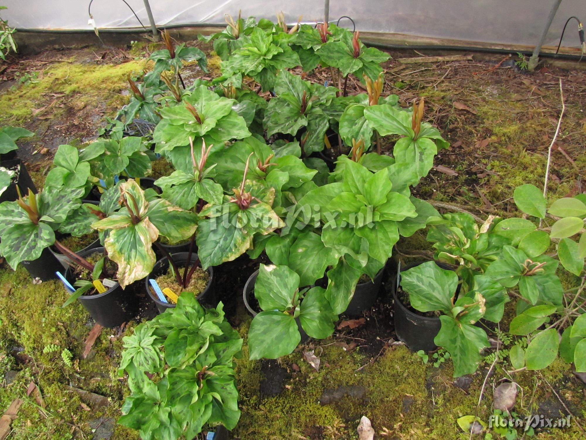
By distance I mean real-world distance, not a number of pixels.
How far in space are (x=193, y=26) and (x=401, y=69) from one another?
102 inches

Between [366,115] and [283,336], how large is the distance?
3.48ft

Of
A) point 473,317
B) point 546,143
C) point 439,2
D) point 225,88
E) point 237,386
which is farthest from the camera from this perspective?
point 439,2

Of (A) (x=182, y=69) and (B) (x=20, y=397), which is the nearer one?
(B) (x=20, y=397)

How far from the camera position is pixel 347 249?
145cm

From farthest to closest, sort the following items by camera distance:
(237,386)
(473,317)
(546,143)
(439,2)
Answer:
(439,2), (546,143), (237,386), (473,317)

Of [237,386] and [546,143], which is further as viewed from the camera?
[546,143]

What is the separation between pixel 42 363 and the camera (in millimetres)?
2207

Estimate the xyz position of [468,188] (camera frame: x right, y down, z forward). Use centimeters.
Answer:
(130, -23, 281)

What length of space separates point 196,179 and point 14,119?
339 cm

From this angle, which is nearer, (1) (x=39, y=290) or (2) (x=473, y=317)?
(2) (x=473, y=317)

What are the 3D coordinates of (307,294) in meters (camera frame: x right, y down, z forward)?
(0.06, 0.33, 1.71)

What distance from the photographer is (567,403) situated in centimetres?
186

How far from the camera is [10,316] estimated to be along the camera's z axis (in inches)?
96.6

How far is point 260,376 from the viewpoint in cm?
202

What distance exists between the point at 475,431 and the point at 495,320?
676 millimetres

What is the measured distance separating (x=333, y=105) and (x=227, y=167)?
2.96ft

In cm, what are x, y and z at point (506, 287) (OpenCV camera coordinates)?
(84, 26, 149)

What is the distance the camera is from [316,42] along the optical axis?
2.40 metres

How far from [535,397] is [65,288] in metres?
2.81

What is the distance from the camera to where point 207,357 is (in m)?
1.50

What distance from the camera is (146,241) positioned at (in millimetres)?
1516

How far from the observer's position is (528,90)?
3.46 meters
